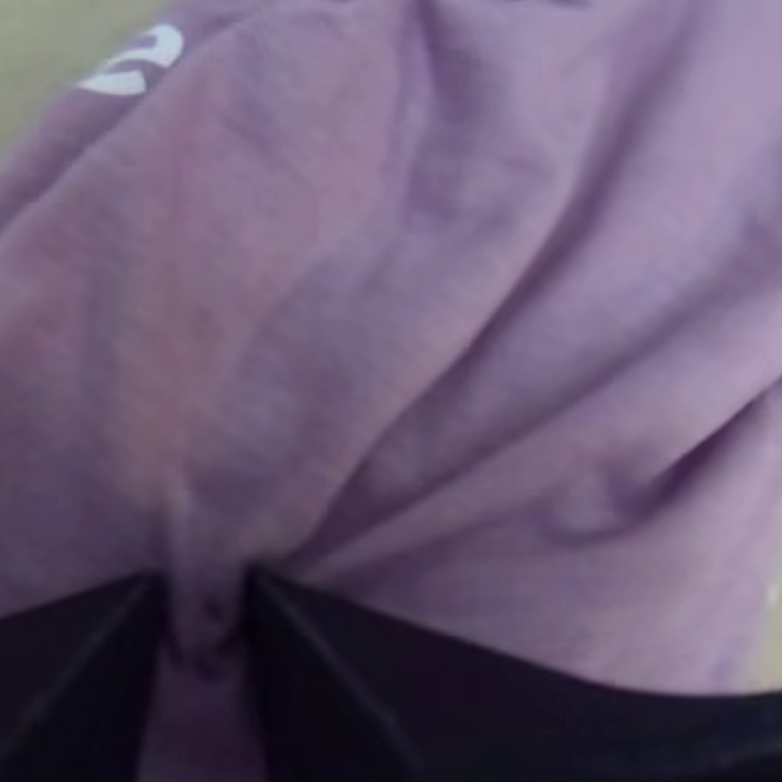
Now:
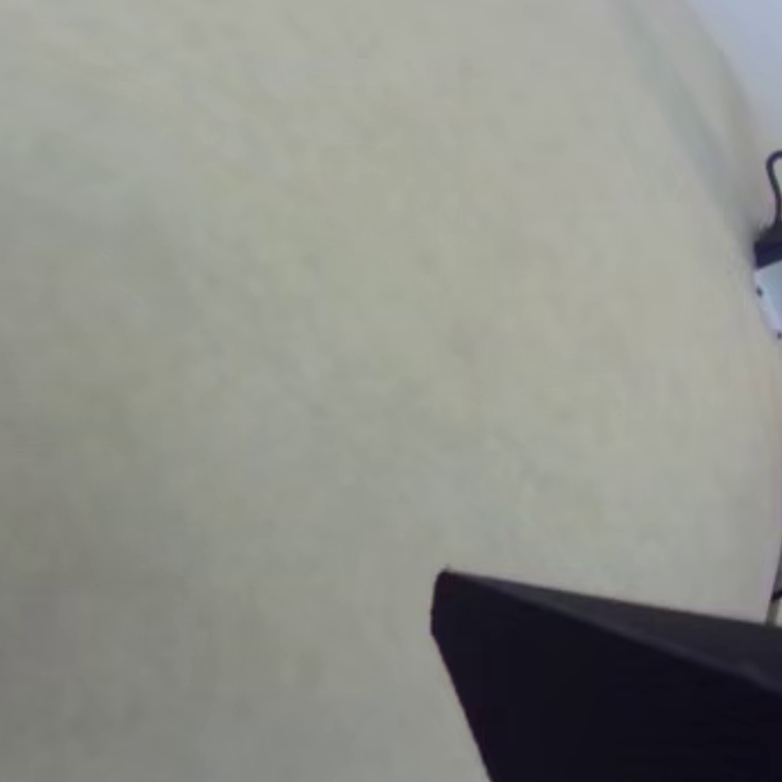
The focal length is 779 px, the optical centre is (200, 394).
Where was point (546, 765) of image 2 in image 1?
on the gripper
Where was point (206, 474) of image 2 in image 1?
out of view
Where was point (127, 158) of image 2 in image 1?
out of view
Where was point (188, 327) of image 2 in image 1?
out of view
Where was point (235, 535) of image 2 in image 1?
out of view
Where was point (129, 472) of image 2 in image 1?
out of view
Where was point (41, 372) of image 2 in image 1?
out of view
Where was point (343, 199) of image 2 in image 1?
out of view
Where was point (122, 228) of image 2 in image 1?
out of view
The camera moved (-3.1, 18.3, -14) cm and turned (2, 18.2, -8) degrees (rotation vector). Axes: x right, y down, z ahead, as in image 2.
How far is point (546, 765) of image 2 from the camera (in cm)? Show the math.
In image 1: it moves with the camera, so can't triangulate
Depth ≈ 7.5 cm
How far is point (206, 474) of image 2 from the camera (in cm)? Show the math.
In image 1: out of view, so can't triangulate
Depth ≈ 20.7 cm
